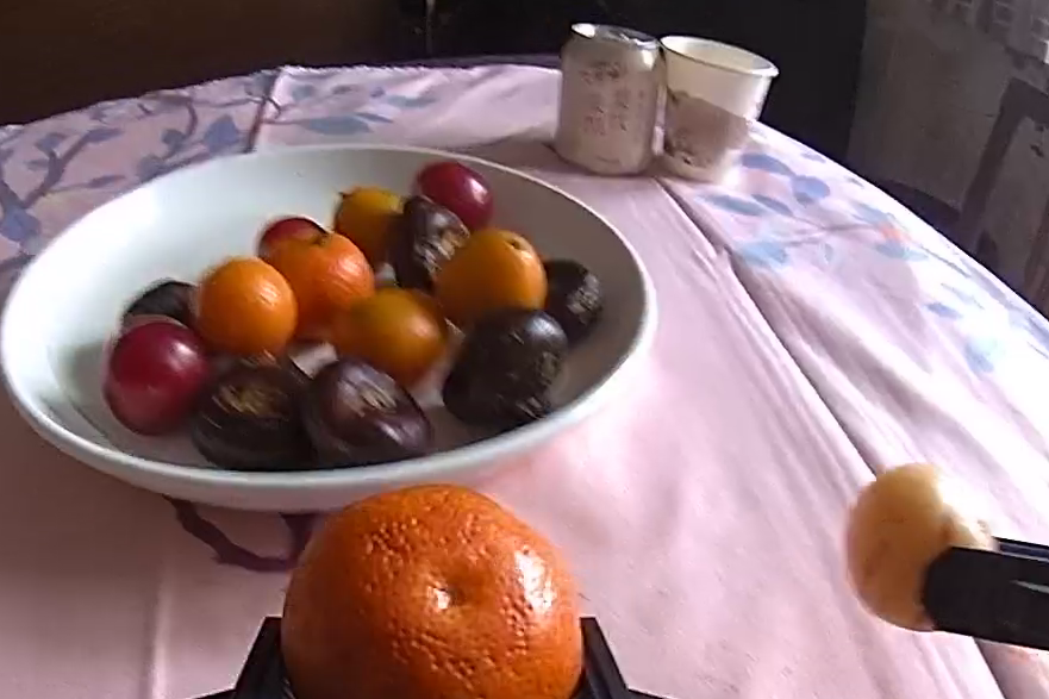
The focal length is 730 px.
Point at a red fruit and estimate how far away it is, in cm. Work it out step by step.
Pixel: (156, 369)
Endpoints: (122, 421), (186, 326)
Size in pixels = √((186 - 122)² + (421 - 326)²) = 115 px
Physical size ≈ 3.7 cm
Distance from the camera = focal length · physical size / size in pixels = 730 · 3.7 / 115 = 23.5 cm
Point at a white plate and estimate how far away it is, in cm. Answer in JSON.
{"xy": [170, 230], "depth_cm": 33.0}
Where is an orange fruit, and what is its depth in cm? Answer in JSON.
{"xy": [428, 622], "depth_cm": 9.5}
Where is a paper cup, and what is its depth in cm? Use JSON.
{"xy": [719, 85], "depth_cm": 37.5}
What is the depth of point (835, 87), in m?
1.23
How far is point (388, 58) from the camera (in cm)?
108.6
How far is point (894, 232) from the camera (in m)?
0.37
